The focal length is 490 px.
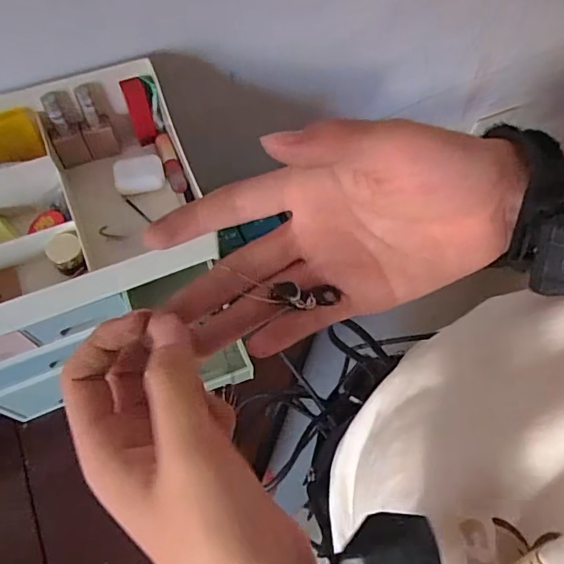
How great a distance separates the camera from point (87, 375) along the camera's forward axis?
204mm

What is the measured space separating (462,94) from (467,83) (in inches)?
0.86

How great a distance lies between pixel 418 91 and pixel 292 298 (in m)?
0.641

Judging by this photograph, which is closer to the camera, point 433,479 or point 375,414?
point 433,479

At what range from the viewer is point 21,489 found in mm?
659

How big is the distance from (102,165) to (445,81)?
0.531 meters

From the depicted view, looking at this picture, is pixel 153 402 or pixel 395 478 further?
pixel 395 478

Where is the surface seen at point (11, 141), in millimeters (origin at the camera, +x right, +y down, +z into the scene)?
(-271, -142, 488)

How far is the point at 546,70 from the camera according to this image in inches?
33.80

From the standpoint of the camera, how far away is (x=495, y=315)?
282mm

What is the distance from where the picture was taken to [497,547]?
235 millimetres

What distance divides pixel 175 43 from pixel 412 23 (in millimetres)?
293

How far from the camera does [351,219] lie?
0.224 m

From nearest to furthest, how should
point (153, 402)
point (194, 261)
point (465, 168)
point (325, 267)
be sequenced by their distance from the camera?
point (153, 402) < point (465, 168) < point (325, 267) < point (194, 261)

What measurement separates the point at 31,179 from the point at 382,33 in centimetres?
44.1

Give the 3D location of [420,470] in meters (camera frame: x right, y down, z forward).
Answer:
(0.081, 0.111, 0.285)

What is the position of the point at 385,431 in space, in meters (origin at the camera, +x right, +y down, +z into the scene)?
(0.073, 0.105, 0.343)

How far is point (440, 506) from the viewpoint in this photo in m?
0.250

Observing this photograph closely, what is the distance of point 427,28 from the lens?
632 millimetres

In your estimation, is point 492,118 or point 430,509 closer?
point 430,509

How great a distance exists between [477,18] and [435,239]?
1.935 feet

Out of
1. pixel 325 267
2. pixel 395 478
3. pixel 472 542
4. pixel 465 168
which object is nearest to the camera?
pixel 465 168

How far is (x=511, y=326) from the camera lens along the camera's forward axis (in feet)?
0.874
